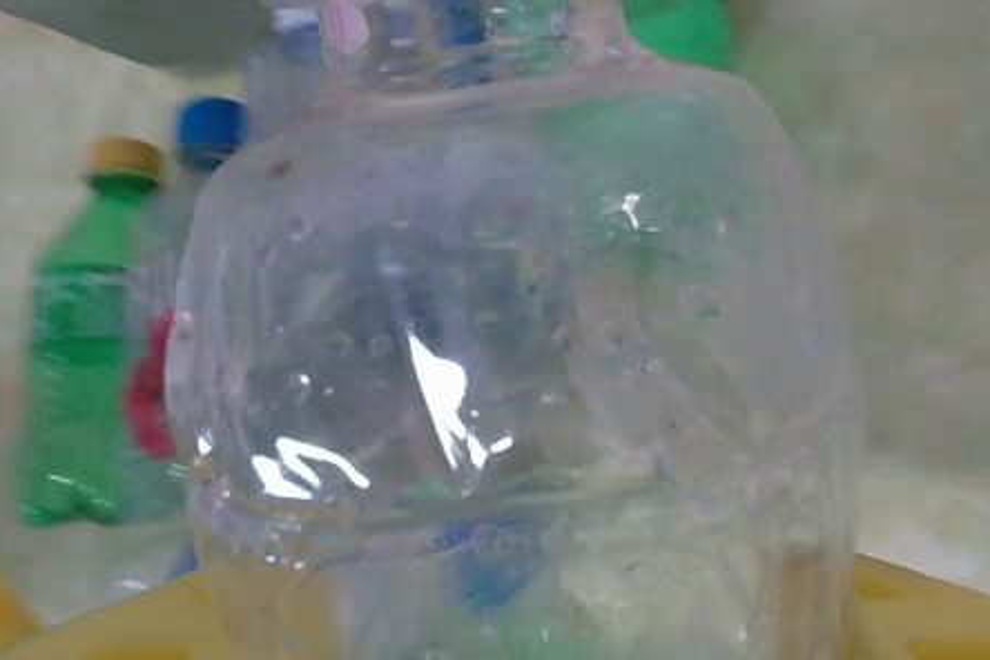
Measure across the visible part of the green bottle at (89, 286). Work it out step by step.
Physical span ≈ 15.6 cm
Edge pixels: (66, 521), (105, 139)
Span in the image = sqrt((105 - 66)^2 + (521 - 139)^2) = 384 px
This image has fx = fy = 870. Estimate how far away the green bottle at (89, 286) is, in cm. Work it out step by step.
Depth = focal length * physical span / span in the image = 870 * 15.6 / 384 = 35.3 cm
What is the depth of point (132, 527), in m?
0.373
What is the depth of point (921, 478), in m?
0.222
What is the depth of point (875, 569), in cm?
8.2
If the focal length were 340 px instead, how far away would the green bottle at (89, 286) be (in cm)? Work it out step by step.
Depth = focal length * physical span / span in the image = 340 * 15.6 / 384 = 13.8 cm
